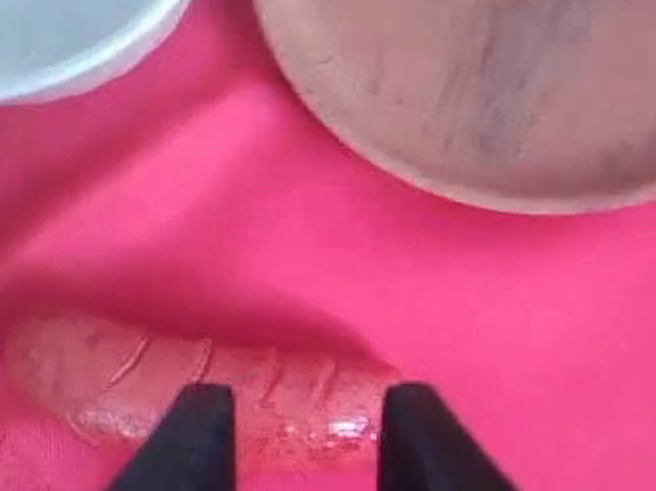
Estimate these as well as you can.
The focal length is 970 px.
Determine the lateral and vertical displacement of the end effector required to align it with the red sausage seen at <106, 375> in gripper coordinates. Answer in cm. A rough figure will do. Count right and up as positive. -4, -4
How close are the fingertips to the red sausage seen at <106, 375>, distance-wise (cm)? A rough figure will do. 11
